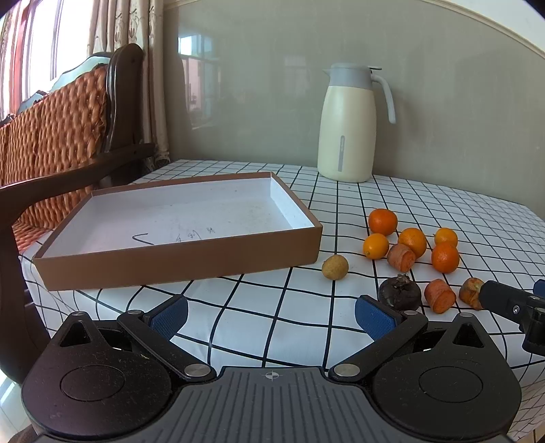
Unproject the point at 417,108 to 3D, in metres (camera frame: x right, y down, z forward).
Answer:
(0.379, -0.334, 0.530)

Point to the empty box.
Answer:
(177, 262)

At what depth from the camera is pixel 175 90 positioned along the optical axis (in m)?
0.66

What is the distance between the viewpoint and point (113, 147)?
0.57m

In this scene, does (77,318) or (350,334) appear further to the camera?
(350,334)

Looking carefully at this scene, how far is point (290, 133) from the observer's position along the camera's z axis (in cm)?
65.0

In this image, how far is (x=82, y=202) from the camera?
325mm

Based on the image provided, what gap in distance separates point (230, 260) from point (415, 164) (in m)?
0.59

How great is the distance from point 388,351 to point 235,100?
28.44 inches

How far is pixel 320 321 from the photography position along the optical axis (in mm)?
207

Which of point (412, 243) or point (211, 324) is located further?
point (412, 243)

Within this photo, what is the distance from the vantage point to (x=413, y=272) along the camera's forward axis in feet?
0.87

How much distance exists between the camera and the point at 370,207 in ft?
1.39

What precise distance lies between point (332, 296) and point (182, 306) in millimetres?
154

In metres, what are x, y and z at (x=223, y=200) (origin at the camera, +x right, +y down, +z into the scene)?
(-0.084, -0.061, 0.425)

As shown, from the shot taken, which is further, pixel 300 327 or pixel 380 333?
pixel 300 327

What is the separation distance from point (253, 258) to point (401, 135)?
22.03 inches

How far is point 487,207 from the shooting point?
0.46 m
